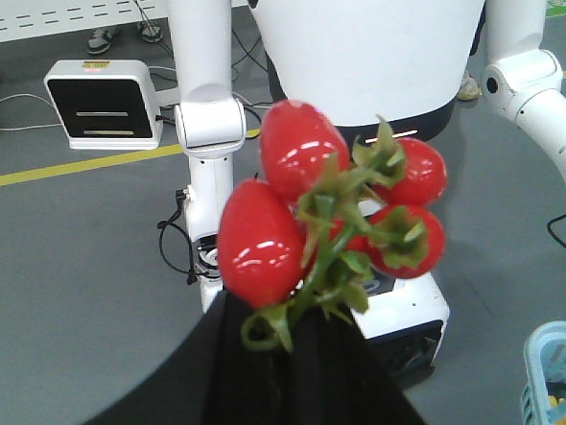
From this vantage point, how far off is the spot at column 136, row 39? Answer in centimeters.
256.6 centimeters
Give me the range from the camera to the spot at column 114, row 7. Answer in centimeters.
186.4 centimeters
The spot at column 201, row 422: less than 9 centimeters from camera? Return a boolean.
true
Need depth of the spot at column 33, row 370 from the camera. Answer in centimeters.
131.6 centimeters
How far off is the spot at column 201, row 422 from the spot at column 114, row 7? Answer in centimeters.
208.8 centimeters
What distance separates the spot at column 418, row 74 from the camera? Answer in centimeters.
60.6 centimeters
